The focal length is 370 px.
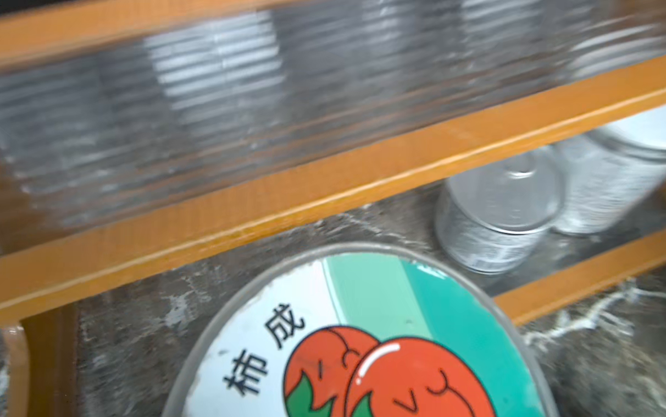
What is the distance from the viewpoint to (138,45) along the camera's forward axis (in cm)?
18.3

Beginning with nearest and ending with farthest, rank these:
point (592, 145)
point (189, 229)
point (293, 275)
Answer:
1. point (293, 275)
2. point (189, 229)
3. point (592, 145)

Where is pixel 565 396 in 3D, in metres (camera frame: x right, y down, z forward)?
(0.154, 0.116, 0.227)

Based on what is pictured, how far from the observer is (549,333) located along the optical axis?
0.247m

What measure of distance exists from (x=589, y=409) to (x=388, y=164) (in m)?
0.219

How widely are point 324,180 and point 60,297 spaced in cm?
9.1

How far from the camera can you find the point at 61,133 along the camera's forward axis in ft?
0.539

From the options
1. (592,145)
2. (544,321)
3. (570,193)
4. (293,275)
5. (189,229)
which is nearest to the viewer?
(293,275)

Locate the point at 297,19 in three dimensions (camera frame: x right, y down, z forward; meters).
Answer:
(-0.016, -0.087, 0.186)

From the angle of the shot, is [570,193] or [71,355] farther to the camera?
[71,355]

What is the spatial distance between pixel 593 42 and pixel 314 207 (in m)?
0.152

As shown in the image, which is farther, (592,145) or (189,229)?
(592,145)

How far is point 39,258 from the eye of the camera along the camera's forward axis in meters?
0.132

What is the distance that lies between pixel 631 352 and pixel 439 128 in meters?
0.225

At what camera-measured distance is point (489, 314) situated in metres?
0.078

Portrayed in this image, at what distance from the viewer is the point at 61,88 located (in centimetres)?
17.5

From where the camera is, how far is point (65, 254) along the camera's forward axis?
0.430ft

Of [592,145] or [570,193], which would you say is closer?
[592,145]

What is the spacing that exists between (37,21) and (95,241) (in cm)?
12.4

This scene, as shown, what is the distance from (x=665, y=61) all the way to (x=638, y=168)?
61mm

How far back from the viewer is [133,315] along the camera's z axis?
28.4 cm

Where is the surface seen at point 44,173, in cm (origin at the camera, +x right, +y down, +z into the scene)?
(-11.0, -1.3, 15.5)

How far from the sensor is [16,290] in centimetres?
12.5
